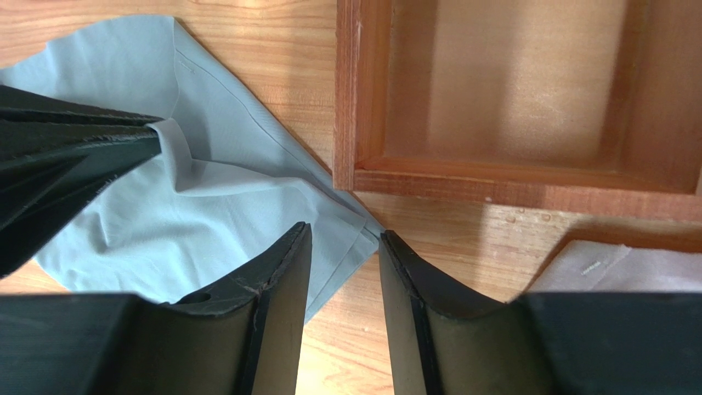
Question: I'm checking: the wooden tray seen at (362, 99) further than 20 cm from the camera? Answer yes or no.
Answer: No.

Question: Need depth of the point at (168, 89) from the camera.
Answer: 17.0 cm.

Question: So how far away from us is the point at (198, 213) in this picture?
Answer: 17.5 cm.

